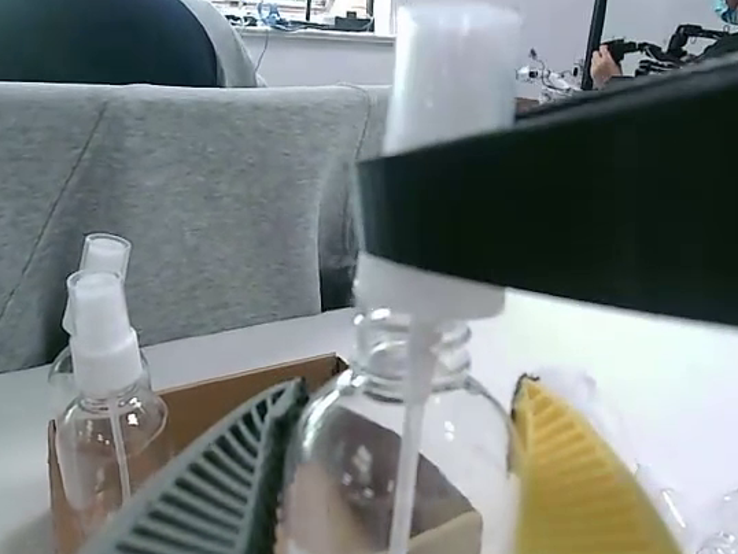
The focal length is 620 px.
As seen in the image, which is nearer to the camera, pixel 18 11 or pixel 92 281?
pixel 92 281

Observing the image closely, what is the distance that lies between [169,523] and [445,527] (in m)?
0.043

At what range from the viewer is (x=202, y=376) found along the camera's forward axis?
45.5cm

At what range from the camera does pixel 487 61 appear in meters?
0.083

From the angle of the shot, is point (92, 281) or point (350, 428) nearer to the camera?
point (350, 428)

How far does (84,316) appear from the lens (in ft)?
0.739

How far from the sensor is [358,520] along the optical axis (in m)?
0.101

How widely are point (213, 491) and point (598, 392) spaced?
405 millimetres

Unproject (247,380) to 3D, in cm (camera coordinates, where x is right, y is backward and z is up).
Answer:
(-6.9, -35.4, -5.9)

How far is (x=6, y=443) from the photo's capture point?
1.261ft

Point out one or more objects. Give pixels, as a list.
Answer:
- cable-strewn desk (306, 29)

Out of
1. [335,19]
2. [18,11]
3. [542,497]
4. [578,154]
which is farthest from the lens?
[335,19]

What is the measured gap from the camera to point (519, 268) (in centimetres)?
7.3

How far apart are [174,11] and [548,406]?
86.2 cm

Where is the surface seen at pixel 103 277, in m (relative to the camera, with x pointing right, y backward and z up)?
(-0.099, -0.233, 0.000)

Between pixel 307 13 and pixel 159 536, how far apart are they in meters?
2.715

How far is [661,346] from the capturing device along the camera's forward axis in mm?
516

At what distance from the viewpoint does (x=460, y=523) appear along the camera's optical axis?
0.100 m
